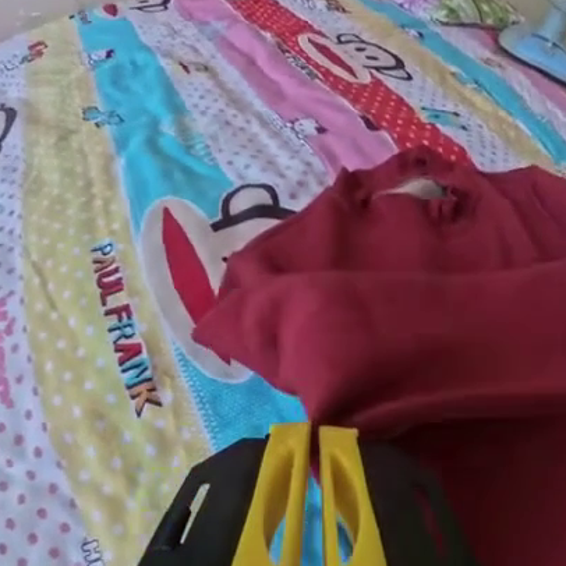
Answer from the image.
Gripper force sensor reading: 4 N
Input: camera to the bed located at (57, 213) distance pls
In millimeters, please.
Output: The estimated depth of the bed located at (57, 213) from the camera is 374 mm.
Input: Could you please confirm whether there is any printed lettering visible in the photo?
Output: Yes, there is.
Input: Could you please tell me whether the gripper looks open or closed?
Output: Nearly closed
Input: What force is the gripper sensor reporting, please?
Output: 4 N
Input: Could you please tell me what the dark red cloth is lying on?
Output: A colourful patterned bed cover
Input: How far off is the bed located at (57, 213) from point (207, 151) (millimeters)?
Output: The vector from point (207, 151) to the bed located at (57, 213) has a length of 170 mm.
